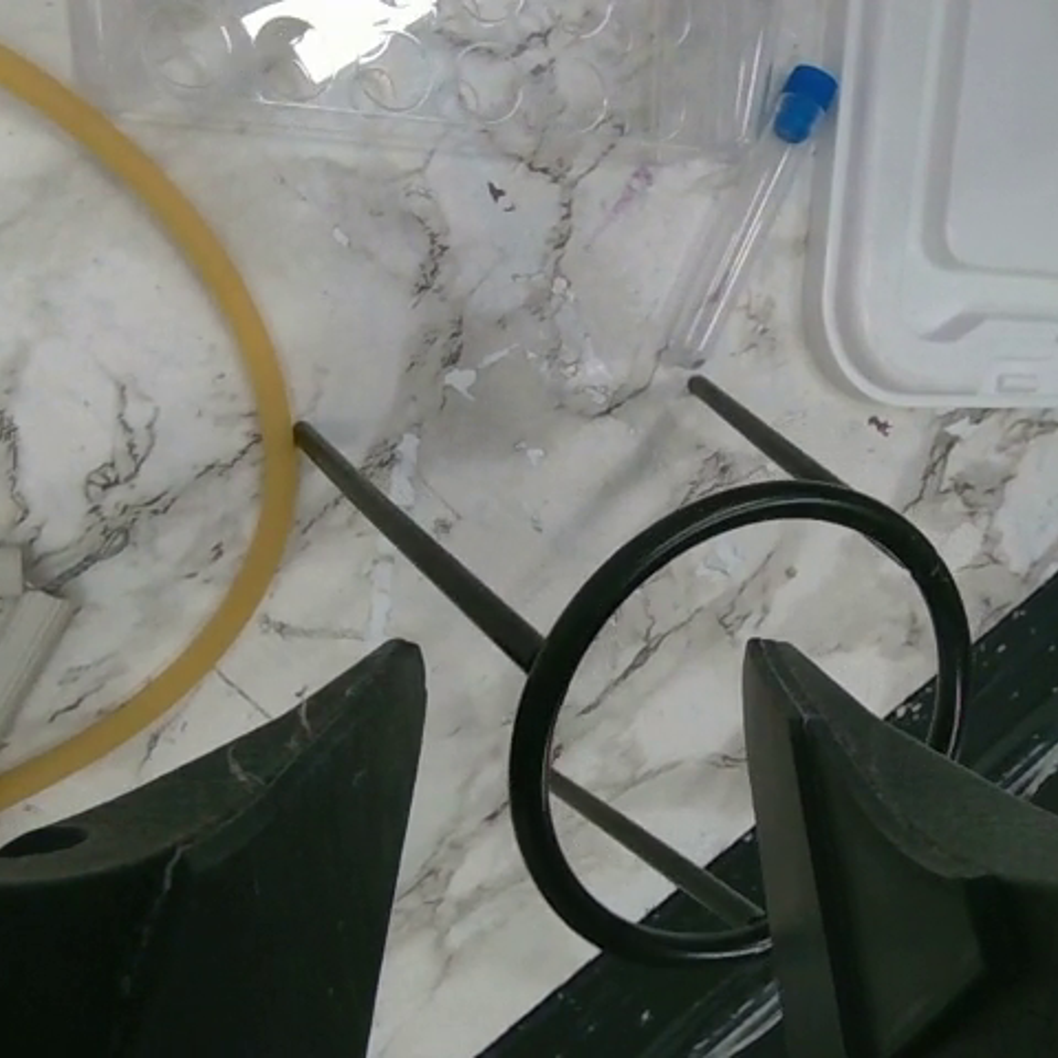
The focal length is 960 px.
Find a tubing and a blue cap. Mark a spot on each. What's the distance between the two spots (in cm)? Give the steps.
Tubing: at (38, 770), depth: about 22.1 cm
Blue cap: at (810, 87), depth: about 25.0 cm
Gap across the image: about 25.4 cm
Depth gap = 25.0 - 22.1 = 2.9 cm
Distance = sqrt(gap across the image^2 + depth gap^2) = sqrt(25.4^2 + 2.9^2) = 25.6 cm
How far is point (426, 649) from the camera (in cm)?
25.5
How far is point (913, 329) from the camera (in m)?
0.280
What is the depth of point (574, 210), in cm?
24.1
